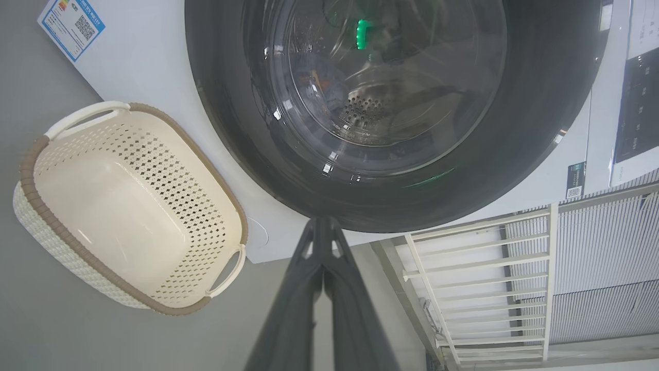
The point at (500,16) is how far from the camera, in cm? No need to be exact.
The camera sees the point at (500,16) at a depth of 26 cm.

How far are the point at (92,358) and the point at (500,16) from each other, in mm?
Taking depth into account, the point at (92,358) and the point at (500,16) are 666 mm apart.

